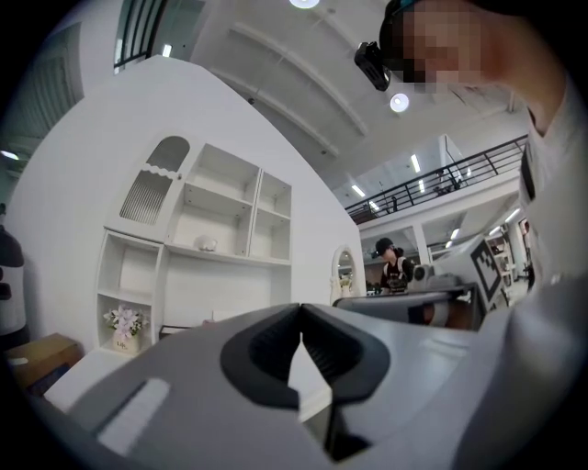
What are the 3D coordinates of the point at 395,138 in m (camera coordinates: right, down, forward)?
(3.398, -3.291, 3.551)

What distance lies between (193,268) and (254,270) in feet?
1.318

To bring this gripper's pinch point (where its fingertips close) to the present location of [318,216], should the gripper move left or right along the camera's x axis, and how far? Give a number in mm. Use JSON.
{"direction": "right", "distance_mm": 259}

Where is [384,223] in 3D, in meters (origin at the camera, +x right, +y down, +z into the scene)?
(2.393, -0.295, 3.368)

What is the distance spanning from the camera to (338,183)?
516.6cm

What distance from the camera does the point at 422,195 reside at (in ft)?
10.117

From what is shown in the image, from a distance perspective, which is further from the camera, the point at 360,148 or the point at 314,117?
the point at 360,148

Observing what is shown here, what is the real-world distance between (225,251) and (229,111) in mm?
1513

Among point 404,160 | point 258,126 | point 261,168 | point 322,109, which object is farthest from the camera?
point 404,160

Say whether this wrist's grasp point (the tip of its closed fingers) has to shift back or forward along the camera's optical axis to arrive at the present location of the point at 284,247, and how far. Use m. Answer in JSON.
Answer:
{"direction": "forward", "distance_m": 0.834}

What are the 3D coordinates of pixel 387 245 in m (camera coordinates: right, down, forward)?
(0.849, 0.104, 1.150)

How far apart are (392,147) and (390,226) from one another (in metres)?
3.108

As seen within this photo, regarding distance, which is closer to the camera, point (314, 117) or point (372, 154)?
point (314, 117)

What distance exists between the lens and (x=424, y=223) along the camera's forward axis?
263.3 centimetres

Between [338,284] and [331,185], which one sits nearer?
[338,284]

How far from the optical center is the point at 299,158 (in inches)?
67.87

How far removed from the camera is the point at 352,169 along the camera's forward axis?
16.182ft

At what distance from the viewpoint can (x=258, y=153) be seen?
125.7 centimetres

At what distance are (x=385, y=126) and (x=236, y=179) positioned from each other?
510.3 centimetres

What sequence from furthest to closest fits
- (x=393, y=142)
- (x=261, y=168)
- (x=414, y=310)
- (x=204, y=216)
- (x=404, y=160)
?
(x=404, y=160) > (x=393, y=142) > (x=261, y=168) > (x=204, y=216) > (x=414, y=310)

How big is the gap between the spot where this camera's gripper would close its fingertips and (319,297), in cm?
132.0

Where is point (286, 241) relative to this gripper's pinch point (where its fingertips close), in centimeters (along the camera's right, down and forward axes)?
(-7.3, -0.2, 83.5)

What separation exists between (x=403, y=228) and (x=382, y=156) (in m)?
3.070

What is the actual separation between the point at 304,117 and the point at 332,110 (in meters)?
0.890

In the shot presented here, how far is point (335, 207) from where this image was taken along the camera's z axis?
1.993 metres

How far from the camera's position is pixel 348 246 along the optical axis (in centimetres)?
177.1

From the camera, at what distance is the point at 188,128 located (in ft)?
2.670
